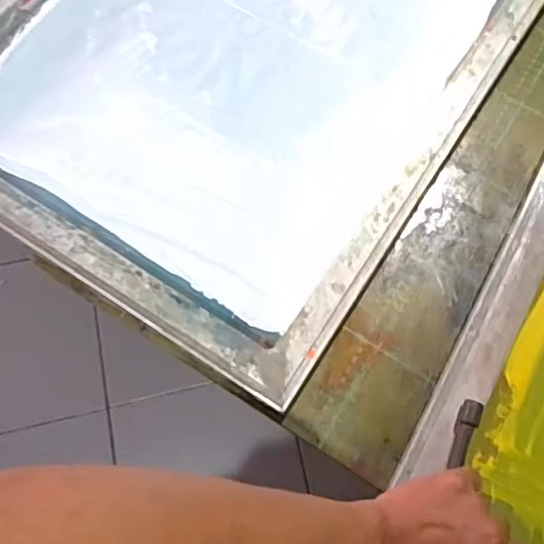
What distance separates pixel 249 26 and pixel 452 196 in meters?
0.270

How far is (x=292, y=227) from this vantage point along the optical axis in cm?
54.7

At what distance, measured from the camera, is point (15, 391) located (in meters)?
1.811

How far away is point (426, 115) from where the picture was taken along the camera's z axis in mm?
548

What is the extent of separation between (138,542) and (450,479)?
9.18 inches

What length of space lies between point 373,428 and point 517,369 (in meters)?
0.135

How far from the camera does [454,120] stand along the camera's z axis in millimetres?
540

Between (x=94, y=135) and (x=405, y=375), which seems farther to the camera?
(x=94, y=135)

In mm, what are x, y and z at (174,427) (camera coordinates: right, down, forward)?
(-233, 378, 1508)

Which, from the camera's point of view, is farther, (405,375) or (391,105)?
(391,105)

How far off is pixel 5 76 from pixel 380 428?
492 millimetres

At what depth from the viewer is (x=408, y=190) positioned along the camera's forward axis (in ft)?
1.712

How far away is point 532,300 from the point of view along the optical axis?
501 millimetres

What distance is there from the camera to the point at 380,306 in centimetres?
53.3

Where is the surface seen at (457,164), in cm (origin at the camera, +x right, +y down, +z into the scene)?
(18.8, -10.9, 58.2)

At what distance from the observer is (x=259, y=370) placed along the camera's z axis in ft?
1.585

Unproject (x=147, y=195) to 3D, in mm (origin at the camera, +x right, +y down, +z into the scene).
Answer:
(-112, -72, 563)

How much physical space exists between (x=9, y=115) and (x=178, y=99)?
162 mm

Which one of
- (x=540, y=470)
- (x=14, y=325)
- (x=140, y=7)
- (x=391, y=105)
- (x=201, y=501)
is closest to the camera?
(x=201, y=501)

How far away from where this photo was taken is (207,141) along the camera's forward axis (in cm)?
57.7

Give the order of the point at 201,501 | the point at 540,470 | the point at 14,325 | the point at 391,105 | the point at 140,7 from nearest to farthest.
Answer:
the point at 201,501, the point at 540,470, the point at 391,105, the point at 140,7, the point at 14,325

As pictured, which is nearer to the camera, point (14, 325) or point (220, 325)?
point (220, 325)

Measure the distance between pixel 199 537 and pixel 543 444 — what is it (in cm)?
32.0
